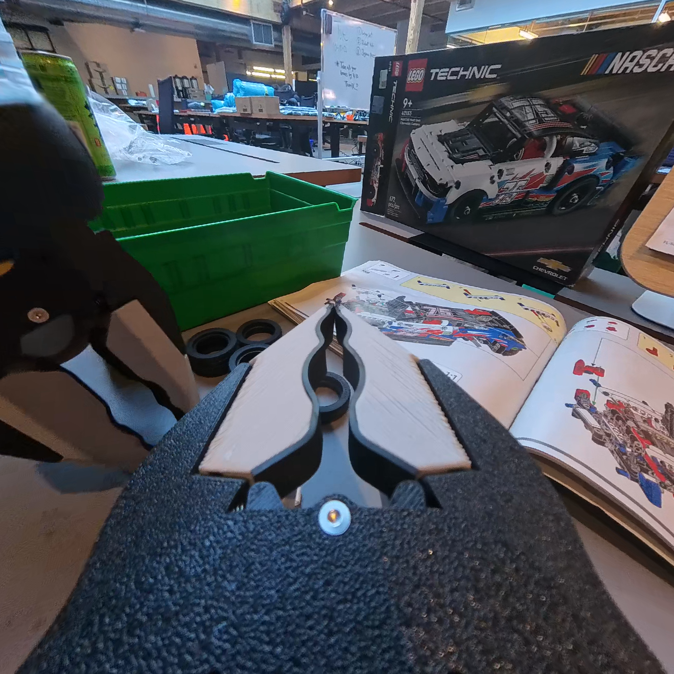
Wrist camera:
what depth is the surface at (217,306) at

11.6 inches

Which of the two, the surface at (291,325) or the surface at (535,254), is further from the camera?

The surface at (535,254)

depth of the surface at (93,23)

192.7 inches

